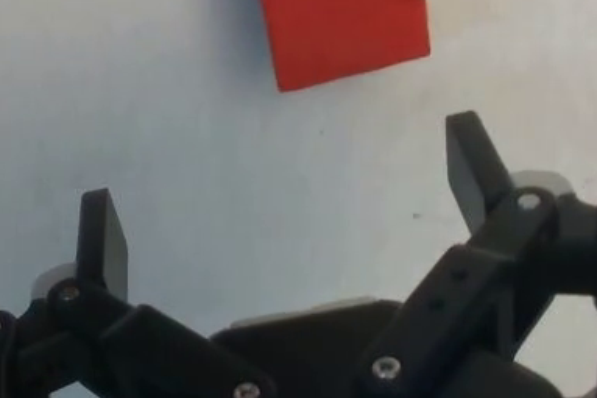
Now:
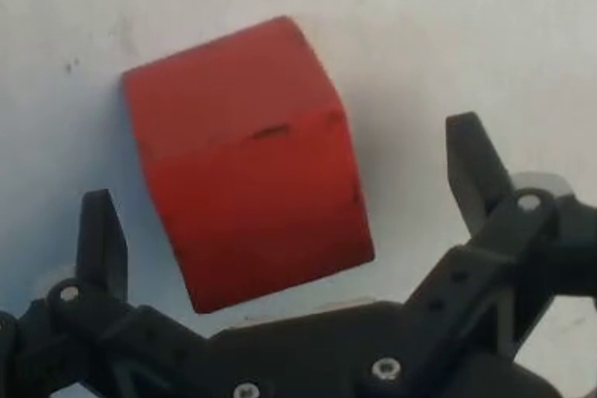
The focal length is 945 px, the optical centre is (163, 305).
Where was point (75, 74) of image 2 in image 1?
out of view
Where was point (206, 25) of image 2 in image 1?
out of view
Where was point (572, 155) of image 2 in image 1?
out of view
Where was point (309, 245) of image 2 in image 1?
[374, 34]
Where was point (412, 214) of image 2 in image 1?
[470, 48]
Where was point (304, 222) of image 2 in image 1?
[372, 11]
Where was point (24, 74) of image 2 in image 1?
out of view
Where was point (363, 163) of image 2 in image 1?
out of view
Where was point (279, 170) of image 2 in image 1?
out of view
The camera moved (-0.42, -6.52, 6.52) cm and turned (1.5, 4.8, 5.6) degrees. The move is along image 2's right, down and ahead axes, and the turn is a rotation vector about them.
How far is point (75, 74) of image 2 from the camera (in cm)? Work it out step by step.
In image 1: out of view, so can't triangulate
Depth by eye ≈ 25.1 cm
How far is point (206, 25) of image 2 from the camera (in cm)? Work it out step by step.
In image 1: out of view, so can't triangulate
Depth by eye ≈ 24.8 cm
